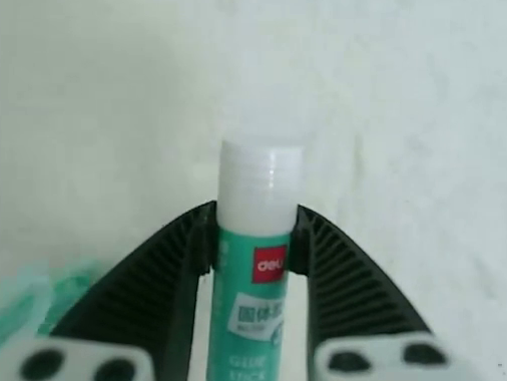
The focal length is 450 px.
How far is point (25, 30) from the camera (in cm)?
18.9
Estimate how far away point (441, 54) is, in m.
0.178
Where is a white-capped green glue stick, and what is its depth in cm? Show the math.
Pixel: (261, 169)
Opposite edges: (216, 261), (286, 266)
Span in the image = √((286 - 216)² + (266 - 261)²) = 70 px
Actual span ≈ 2.0 cm
Depth = focal length · actual span / span in the image = 450 · 2.0 / 70 = 12.9 cm
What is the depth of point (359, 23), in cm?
17.8
